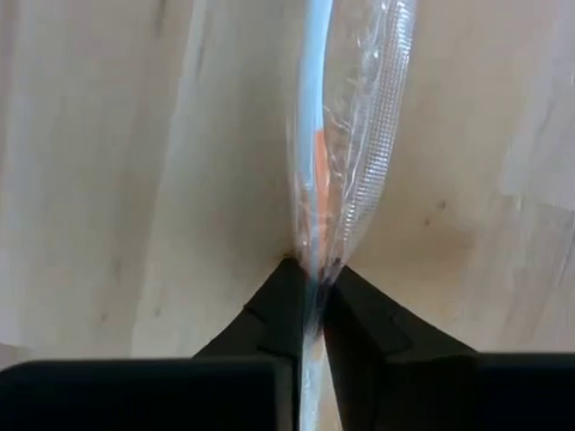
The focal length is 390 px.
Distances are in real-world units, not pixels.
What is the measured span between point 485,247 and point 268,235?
0.199 ft

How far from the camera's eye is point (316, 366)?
11.4 cm

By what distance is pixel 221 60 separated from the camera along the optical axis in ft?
0.33

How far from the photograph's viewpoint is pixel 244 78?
0.10 metres

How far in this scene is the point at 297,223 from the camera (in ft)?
0.35

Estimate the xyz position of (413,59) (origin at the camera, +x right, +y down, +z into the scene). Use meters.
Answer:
(0.032, -0.040, 0.100)

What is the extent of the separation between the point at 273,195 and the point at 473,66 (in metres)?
0.06

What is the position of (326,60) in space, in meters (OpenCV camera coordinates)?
(0.010, -0.040, 0.100)

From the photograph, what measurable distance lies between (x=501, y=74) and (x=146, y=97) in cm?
9.3

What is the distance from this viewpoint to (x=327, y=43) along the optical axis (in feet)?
0.33

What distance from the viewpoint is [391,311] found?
74 millimetres

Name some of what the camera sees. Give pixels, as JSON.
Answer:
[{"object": "clear-wrapped orange toothbrush", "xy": [338, 143]}]

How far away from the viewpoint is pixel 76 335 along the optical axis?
11.7 cm

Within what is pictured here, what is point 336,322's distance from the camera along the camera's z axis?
85 millimetres

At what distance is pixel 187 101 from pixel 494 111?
0.264 feet
